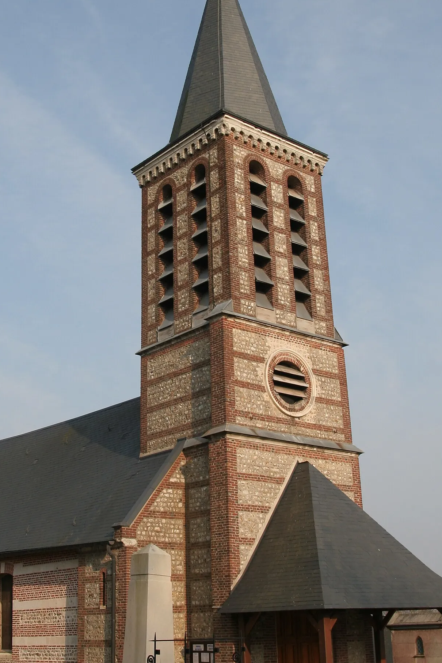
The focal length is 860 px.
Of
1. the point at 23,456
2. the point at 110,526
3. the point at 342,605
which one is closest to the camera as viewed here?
the point at 342,605

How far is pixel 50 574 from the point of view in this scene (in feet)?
69.4

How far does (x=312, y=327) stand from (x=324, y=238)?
2846 mm

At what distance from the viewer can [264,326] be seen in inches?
831

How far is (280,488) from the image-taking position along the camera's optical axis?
783 inches

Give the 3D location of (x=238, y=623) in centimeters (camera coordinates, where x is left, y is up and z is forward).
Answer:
(-34, -603, 1816)

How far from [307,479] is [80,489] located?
266 inches

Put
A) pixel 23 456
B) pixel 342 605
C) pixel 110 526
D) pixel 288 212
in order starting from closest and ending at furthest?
1. pixel 342 605
2. pixel 110 526
3. pixel 288 212
4. pixel 23 456

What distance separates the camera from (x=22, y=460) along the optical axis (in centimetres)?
2870

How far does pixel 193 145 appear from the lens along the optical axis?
23094 mm

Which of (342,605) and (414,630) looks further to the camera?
(414,630)

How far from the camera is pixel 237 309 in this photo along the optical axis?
68.0ft

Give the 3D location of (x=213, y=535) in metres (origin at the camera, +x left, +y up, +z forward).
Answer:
(0.18, -4.43, 18.93)

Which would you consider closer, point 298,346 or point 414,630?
point 298,346

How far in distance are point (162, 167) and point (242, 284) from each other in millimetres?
5075

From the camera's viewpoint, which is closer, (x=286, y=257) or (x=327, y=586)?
(x=327, y=586)

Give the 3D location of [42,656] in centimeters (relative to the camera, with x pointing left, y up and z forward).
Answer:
(428, -779, 2073)

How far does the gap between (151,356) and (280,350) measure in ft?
11.6

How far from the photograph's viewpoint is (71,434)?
90.5 feet

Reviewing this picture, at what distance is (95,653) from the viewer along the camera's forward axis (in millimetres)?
19119

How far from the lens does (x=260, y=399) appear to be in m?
20.4

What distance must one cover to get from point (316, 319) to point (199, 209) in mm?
4242

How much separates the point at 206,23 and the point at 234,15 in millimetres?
905
